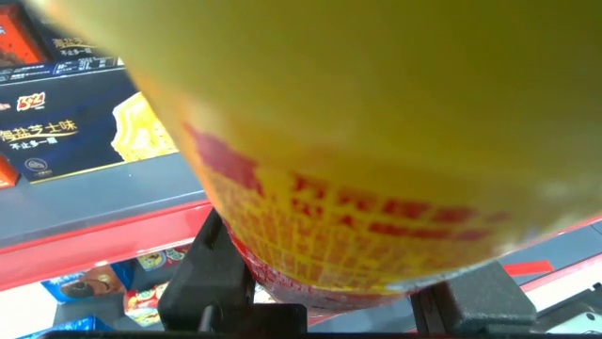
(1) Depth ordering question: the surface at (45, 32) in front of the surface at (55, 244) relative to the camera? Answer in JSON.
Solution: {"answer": false}
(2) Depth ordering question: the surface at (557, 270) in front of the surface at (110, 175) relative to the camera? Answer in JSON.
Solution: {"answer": false}
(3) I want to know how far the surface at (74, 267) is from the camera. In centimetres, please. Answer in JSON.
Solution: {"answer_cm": 27.9}
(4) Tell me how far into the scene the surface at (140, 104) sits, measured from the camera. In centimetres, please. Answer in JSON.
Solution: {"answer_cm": 28.8}
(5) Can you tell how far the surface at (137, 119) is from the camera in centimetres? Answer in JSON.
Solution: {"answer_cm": 29.6}
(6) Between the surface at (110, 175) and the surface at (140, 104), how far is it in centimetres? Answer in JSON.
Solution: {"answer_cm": 8.3}
